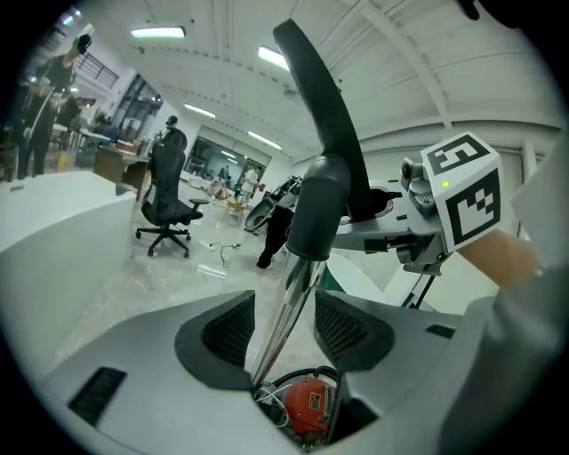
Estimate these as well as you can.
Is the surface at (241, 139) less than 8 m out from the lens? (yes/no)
Yes
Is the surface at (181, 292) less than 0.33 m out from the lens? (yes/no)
No
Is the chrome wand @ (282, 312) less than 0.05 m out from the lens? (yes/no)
No
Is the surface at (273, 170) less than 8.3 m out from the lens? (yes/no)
Yes
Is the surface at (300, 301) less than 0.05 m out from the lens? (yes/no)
No
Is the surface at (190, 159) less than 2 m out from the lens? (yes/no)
No
